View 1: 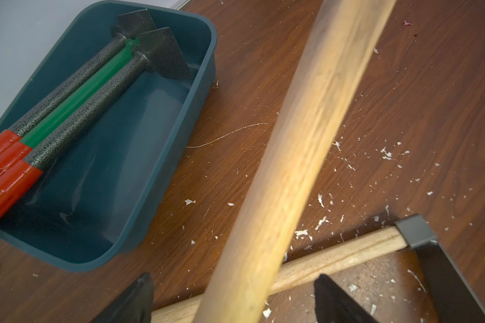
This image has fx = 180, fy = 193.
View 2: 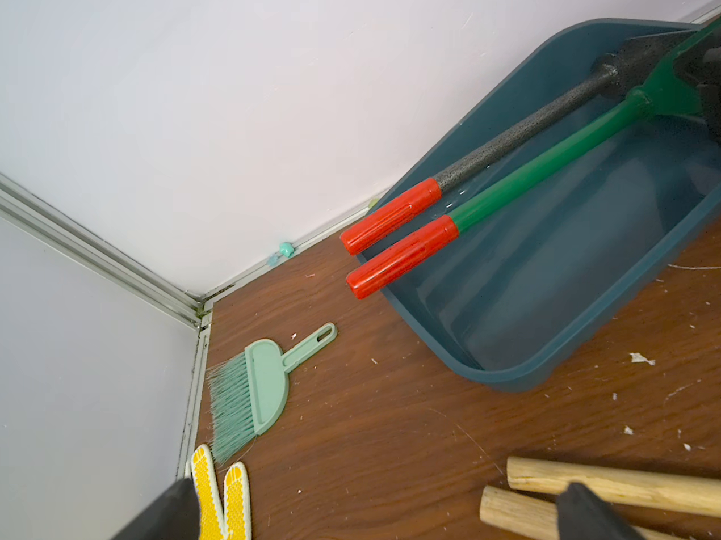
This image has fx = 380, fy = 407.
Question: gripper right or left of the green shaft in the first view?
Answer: Right

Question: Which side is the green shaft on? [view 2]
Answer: Right

